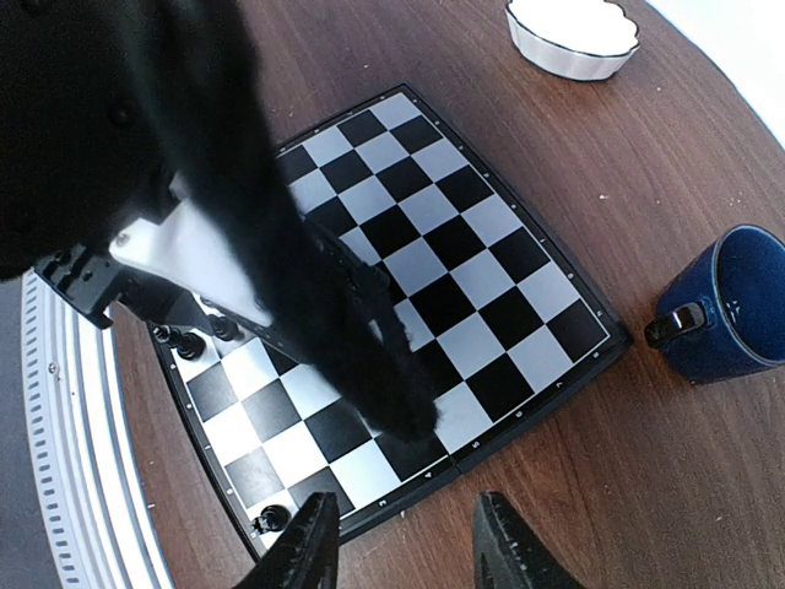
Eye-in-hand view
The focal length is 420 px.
Prompt: can u tell if the board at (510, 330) is left or right of gripper
Response: Right, no doubt.

Prompt: how much up/down does the arm need to go, in the tool frame, to face the white scalloped bowl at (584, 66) straight on
Answer in centimetres.
Response: 14.8 cm up in the wrist view.

Prompt: What is the forward (approach-axis) distance from the jaw tips to the dark blue mug, in centimetres?
Response: 9.6 cm more.

